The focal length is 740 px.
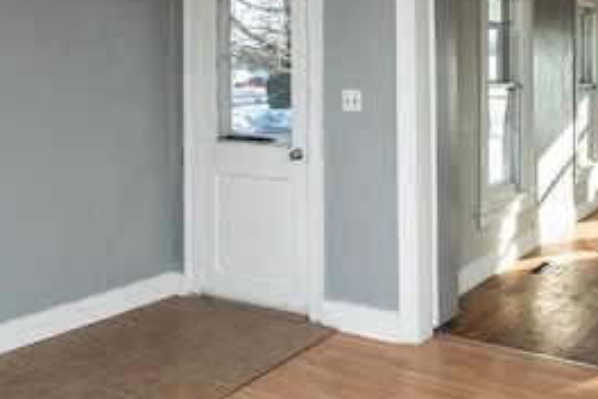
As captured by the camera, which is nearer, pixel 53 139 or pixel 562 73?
pixel 53 139

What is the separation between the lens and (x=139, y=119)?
4.43 metres

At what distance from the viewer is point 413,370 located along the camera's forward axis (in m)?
3.53

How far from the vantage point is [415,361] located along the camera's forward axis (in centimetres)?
364

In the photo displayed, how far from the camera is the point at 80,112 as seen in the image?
409cm

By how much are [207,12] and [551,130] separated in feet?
9.83

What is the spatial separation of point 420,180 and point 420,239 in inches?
11.7

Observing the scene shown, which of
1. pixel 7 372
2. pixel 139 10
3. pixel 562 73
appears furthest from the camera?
pixel 562 73

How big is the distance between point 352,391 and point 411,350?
544 millimetres

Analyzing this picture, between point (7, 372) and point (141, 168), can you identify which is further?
point (141, 168)

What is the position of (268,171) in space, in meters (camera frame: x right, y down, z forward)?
(-0.17, -0.18, 4.28)

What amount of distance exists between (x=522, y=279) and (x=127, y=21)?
9.75 feet

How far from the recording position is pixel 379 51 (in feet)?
12.2

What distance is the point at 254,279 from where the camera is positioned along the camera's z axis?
4452 mm

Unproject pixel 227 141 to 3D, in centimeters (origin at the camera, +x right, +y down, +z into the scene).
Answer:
(-42, -36, 445)

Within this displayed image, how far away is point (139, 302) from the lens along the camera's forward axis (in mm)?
4566

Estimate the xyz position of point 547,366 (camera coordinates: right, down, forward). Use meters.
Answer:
(1.16, 0.76, 3.52)

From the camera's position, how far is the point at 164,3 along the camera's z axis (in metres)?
4.47

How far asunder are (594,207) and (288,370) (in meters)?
4.63

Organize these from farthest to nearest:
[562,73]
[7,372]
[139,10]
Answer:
1. [562,73]
2. [139,10]
3. [7,372]

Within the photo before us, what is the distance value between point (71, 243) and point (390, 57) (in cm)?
199

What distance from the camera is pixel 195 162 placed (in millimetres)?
4573

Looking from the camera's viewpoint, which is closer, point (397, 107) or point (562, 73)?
point (397, 107)
